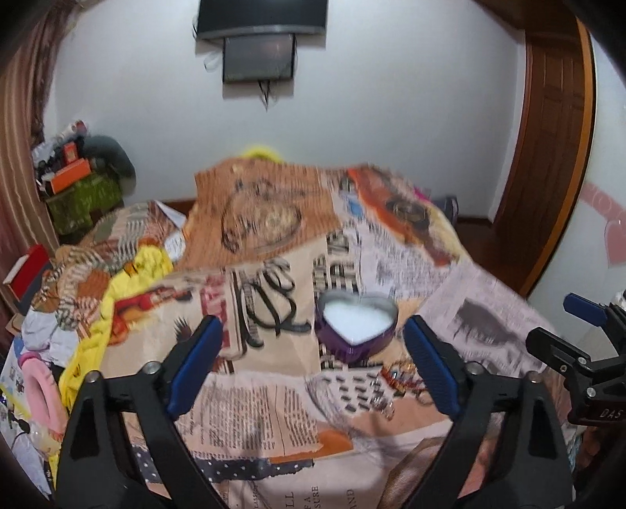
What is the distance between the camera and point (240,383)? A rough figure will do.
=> 0.21 m.
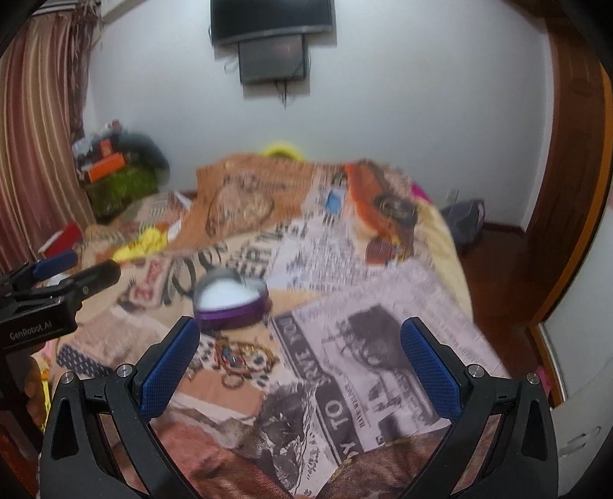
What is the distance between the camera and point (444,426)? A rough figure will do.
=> 0.15 m.
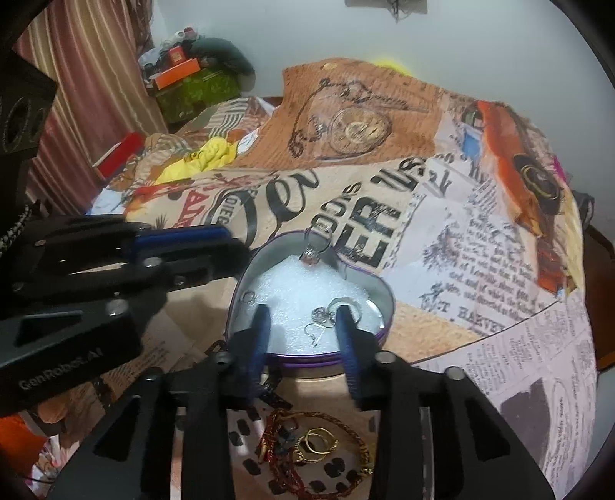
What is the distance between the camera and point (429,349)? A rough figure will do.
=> 0.14 m.
